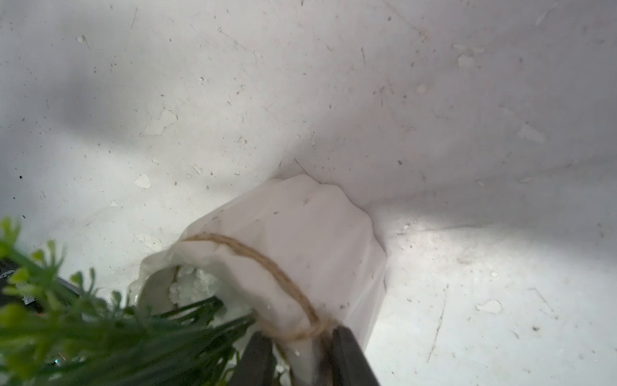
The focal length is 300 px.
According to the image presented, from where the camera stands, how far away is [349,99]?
144 mm

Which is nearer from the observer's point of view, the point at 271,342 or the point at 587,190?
the point at 271,342

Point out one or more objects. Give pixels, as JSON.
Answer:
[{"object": "orange potted plant", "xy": [311, 231]}]

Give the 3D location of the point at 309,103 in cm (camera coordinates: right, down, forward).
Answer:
(0.1, -4.3, 15.2)

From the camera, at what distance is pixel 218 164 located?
7.40 inches

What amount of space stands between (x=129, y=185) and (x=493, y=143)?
0.238m

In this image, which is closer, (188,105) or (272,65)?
(272,65)

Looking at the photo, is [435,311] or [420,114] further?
[435,311]

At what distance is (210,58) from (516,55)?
0.484ft

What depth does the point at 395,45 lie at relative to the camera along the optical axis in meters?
0.129

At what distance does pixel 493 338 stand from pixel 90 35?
0.300m

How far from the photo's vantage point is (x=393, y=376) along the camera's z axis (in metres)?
0.176

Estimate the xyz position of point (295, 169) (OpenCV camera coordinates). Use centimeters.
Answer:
(-0.7, -1.2, 16.6)

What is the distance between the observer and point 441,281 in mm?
150

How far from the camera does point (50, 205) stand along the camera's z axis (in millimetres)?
292

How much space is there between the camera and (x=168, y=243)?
0.752 feet

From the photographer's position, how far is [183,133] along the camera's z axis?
0.635 feet

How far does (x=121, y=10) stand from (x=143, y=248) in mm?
163
